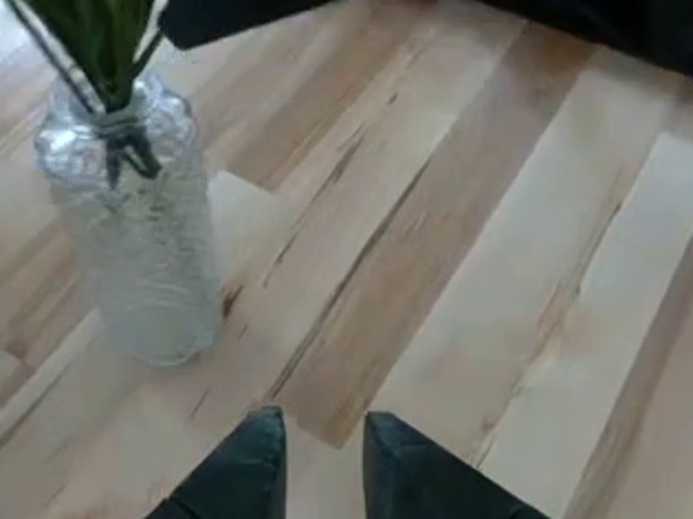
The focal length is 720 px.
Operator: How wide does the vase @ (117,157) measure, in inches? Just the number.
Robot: 2.0
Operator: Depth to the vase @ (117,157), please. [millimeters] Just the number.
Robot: 223
